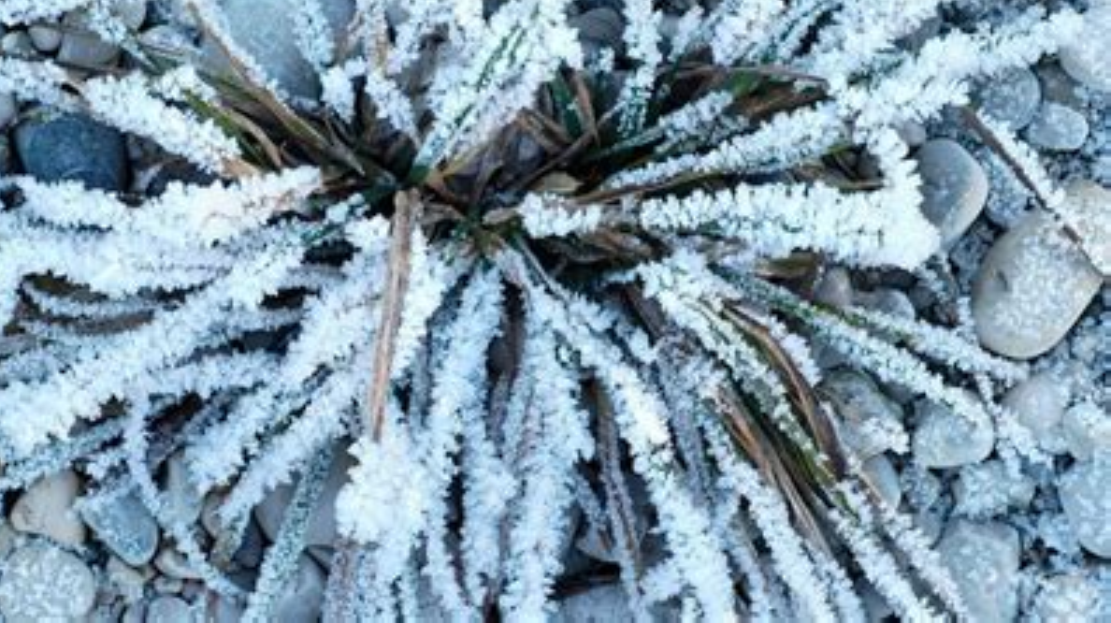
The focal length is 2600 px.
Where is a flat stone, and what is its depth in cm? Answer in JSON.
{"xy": [279, 29], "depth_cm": 88.4}
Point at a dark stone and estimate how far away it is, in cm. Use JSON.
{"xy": [74, 152], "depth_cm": 87.3}
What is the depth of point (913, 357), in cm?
87.9
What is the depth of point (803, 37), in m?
0.886
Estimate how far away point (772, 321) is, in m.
0.857
